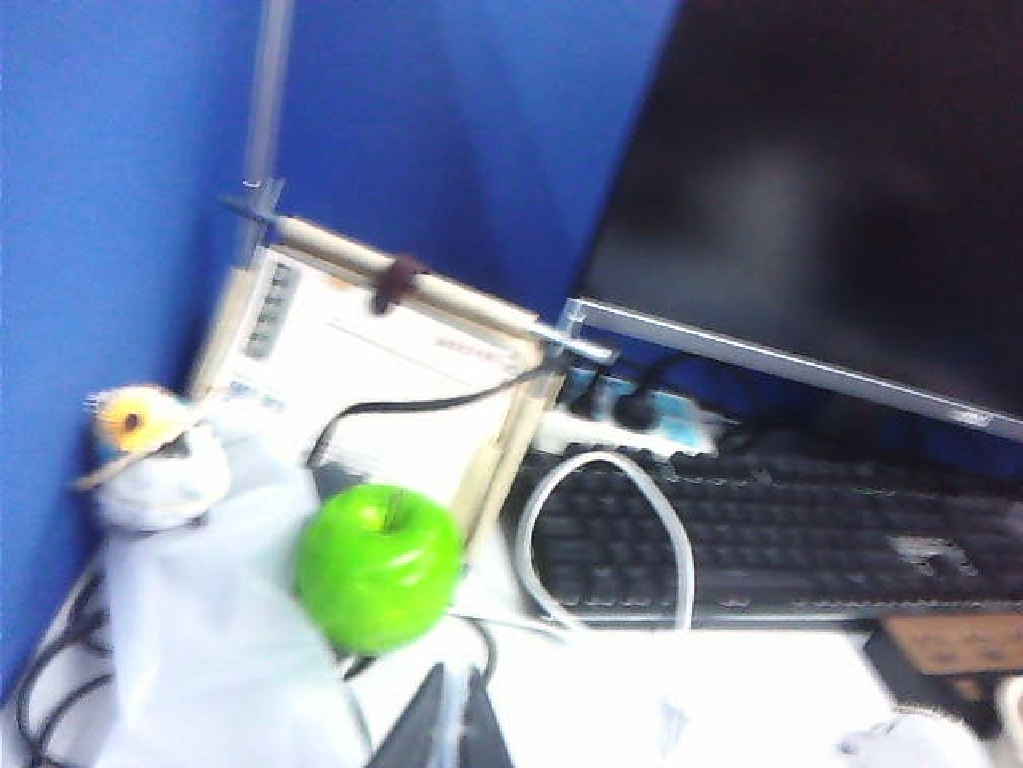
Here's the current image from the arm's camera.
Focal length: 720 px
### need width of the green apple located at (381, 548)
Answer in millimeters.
77 millimetres

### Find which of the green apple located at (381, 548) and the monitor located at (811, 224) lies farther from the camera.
the monitor

